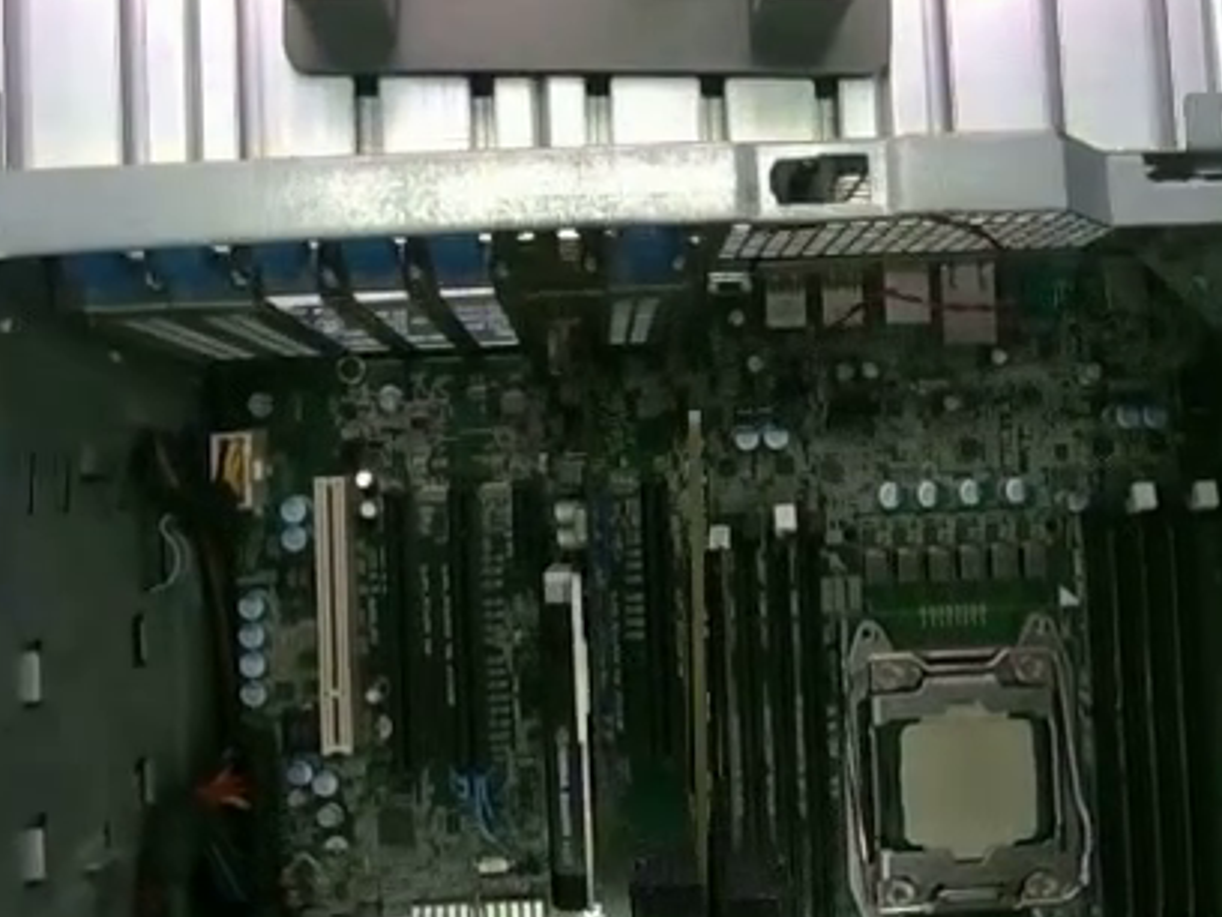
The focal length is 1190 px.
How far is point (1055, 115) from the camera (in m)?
0.41
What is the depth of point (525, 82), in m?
0.41
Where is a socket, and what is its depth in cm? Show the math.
Position in the image: (962, 780)
Edges: (947, 648), (976, 910)
Apparent size = sqrt((976 - 947)**2 + (910 - 648)**2) = 264 px
True size ~ 8.4 cm
Distance from the camera = focal length * true size / apparent size = 1190 * 8.4 / 264 = 37.9 cm
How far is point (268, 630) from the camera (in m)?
0.38
